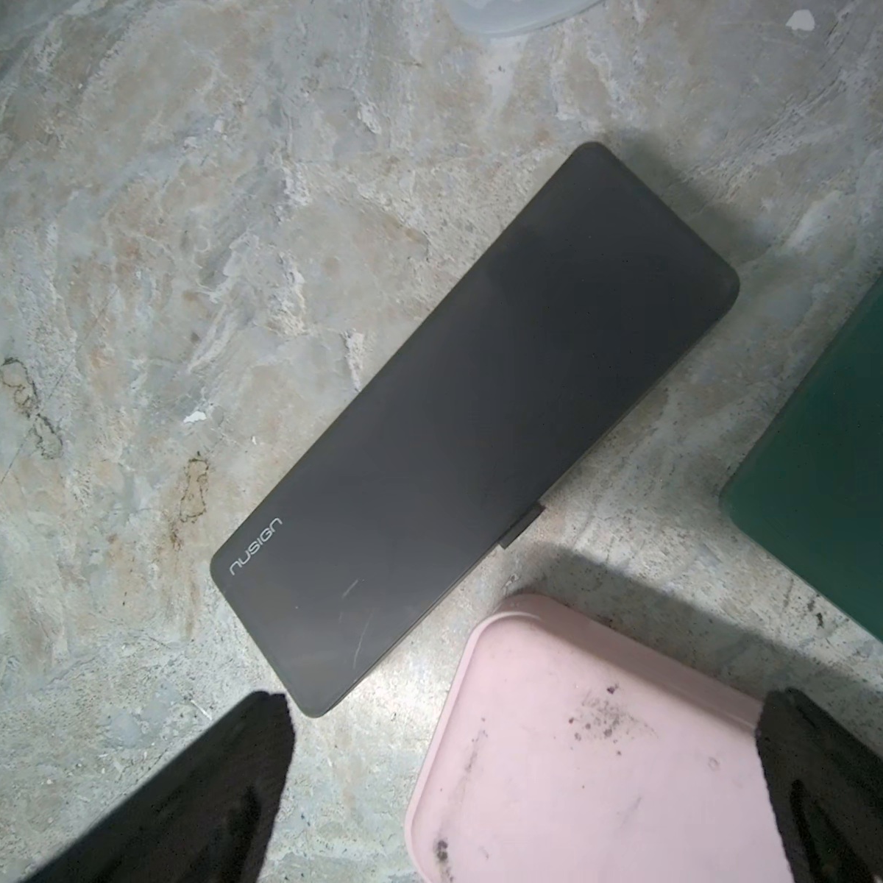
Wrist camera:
(1) Give the two-axis move, ignoring depth, that centers the gripper on the black pencil case at (478, 427). Give it in millimeters.
Solution: 11 left / 17 up
(2) Q: fingertip offset to the pink case at (600, 765) in gripper frame? Give it in millimeters.
Solution: 26 right / 56 down / 27 forward
(3) How far must you still advance to be level with the black pencil case at (478, 427)? Give it in millimeters. Just the number.
Solution: 87
